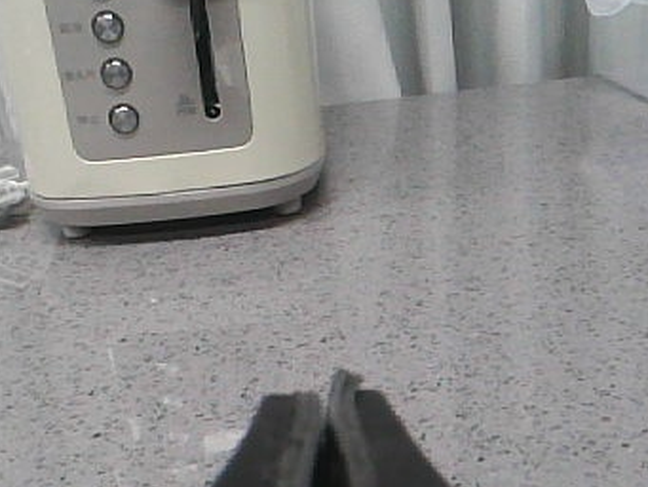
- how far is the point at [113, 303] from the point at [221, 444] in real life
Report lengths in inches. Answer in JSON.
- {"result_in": 4.9}
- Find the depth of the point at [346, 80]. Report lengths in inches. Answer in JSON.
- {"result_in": 26.9}
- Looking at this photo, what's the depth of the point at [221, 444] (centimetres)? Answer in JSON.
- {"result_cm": 28.6}
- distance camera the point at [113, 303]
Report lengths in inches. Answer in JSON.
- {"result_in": 15.4}
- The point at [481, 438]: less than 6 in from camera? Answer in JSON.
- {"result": false}
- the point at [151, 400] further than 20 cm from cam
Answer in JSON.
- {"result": true}
